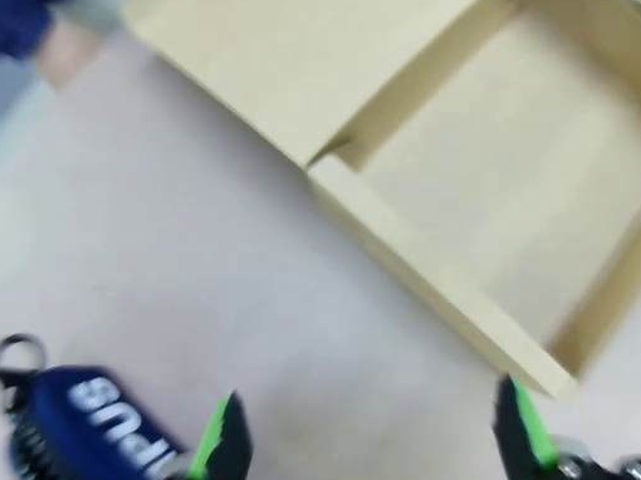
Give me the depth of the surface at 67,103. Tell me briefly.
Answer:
0.351 m or so.
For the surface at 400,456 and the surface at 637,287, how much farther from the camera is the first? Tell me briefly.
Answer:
That's about 0.066 m.
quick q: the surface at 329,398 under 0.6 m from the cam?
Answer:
Yes.
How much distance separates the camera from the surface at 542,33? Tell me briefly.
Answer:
Close to 0.318 m.
